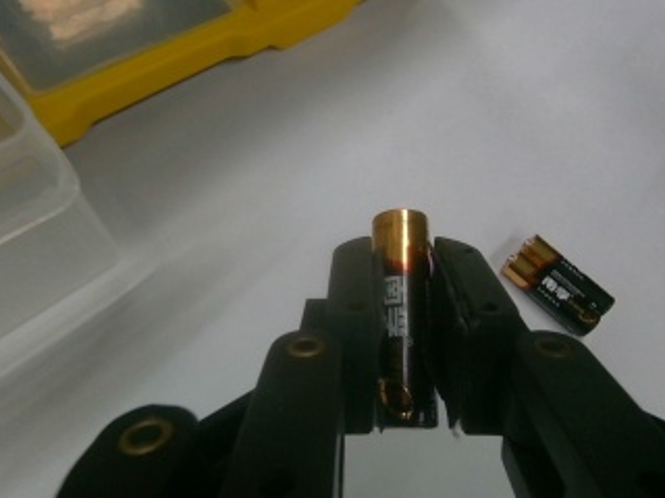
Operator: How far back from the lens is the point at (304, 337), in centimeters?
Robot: about 7.2 centimeters
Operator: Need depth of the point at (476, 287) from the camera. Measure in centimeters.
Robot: about 8.0 centimeters
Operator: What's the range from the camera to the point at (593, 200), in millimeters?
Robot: about 249 millimeters
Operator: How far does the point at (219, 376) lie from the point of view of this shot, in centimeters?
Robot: about 18.2 centimeters
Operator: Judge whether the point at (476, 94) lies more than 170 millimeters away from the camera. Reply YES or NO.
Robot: YES
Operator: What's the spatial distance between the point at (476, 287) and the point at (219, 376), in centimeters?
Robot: about 13.1 centimeters
